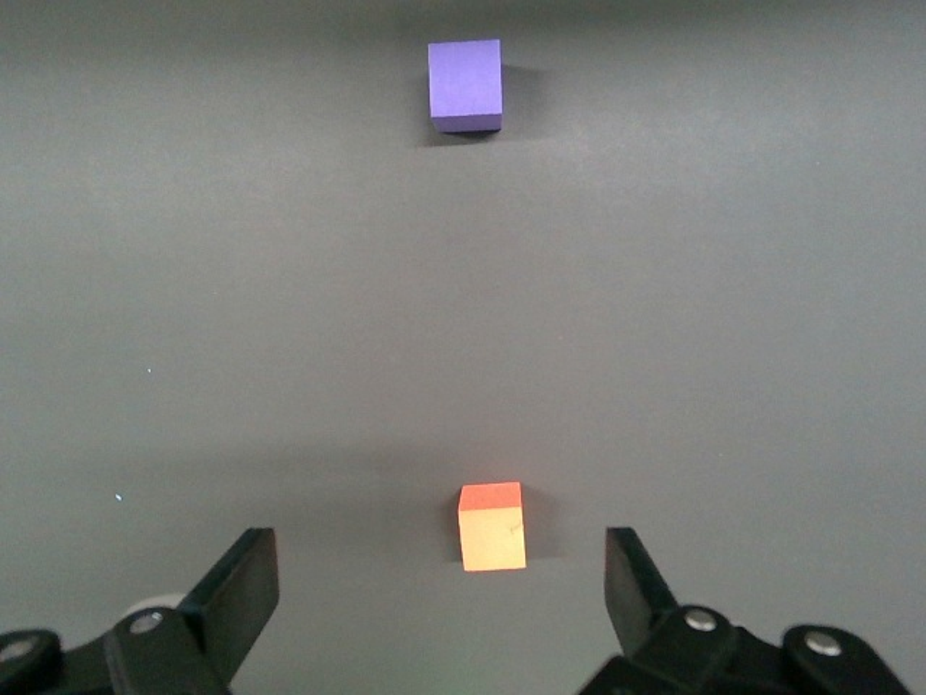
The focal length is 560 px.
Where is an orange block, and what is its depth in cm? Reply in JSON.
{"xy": [489, 514], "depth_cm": 53.0}
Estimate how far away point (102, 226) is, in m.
0.57
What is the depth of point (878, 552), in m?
0.57
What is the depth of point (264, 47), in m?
0.53
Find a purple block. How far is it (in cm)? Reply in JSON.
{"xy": [465, 68], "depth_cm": 47.2}
